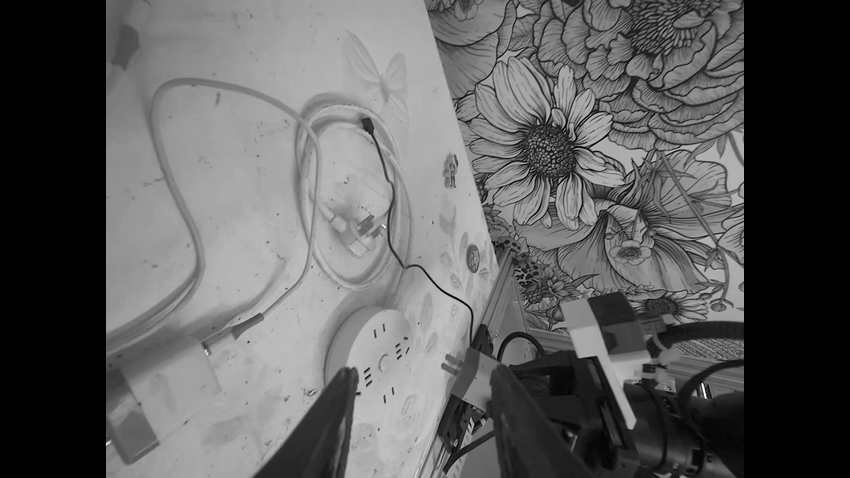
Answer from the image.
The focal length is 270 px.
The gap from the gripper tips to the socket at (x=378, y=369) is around 0.198 m.
